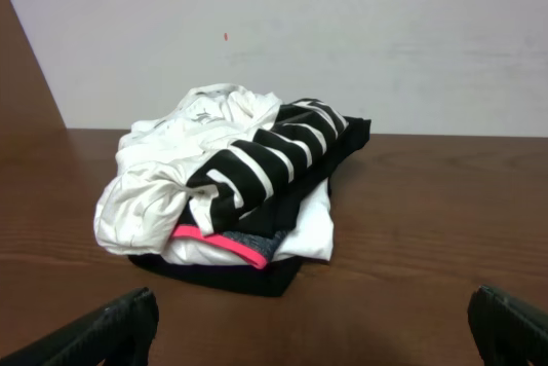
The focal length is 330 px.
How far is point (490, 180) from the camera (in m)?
0.467
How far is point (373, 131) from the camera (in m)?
0.606
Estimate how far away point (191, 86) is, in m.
0.585
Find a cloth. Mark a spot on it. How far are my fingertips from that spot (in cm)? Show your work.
Where the fingertips would meet: at (311, 304), depth ≈ 9.5 cm
Cloth: at (213, 157), depth ≈ 27.1 cm
Ahead = object depth - fingertip depth = 27.1 - 9.5 = 17.6 cm
Right of the fingertips ≈ -8.1 cm
Down from the fingertips ≈ -5.7 cm
Distance = √(ahead² + right² + down²) = √(17.6² + (-8.1)² + (-5.7)²) = 20.2 cm
